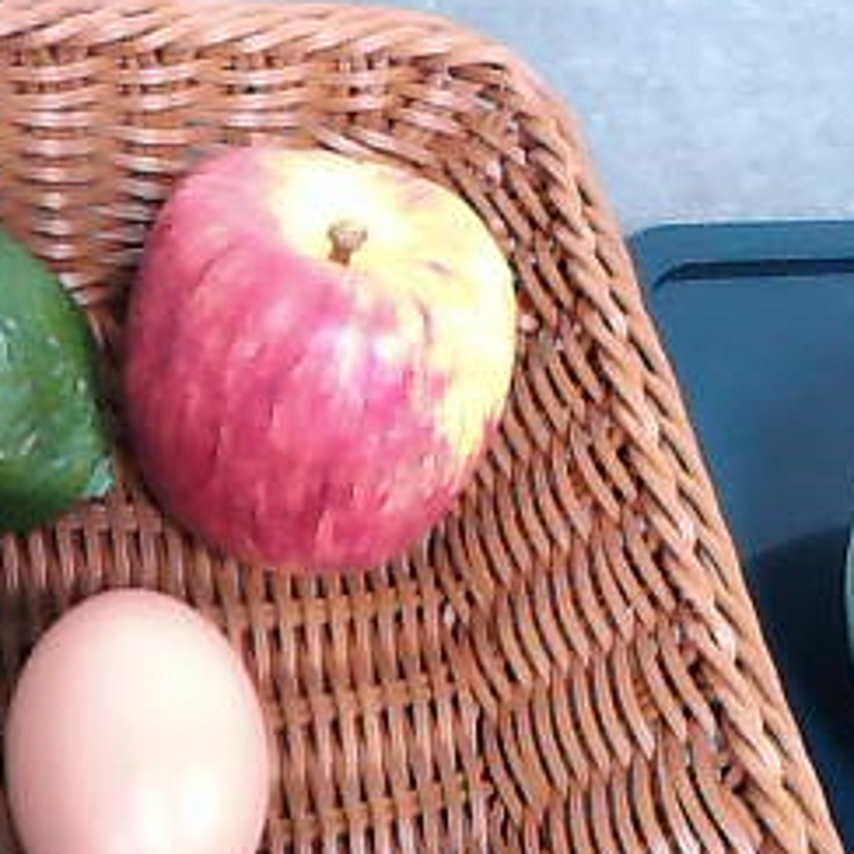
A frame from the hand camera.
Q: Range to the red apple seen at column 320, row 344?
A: about 26.1 cm
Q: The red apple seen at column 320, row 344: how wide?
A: about 6.7 cm
